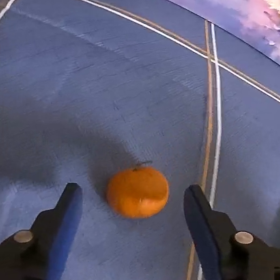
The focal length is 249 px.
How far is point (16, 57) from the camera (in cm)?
16.2
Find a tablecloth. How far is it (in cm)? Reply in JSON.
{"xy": [46, 65], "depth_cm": 16.9}
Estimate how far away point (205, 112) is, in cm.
20.6
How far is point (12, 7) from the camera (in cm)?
17.7
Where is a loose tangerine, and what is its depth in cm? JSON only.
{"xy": [138, 192], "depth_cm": 13.0}
